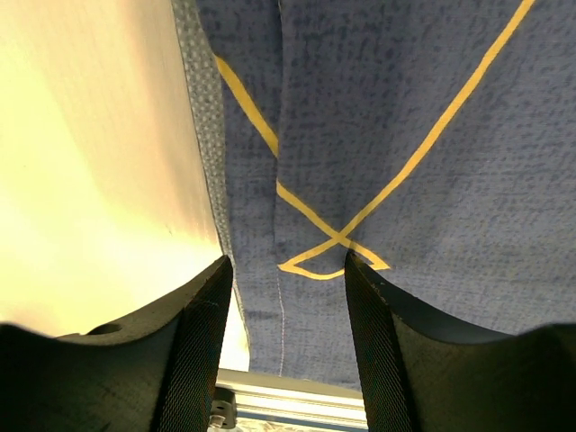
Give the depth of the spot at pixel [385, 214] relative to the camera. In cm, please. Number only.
13.0
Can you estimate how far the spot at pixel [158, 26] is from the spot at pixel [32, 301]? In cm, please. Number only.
19.6
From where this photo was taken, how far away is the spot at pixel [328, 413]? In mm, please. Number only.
282
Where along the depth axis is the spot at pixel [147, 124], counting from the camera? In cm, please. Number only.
12.1
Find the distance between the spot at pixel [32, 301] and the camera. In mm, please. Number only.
212
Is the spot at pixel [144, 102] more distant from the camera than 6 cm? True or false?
True.
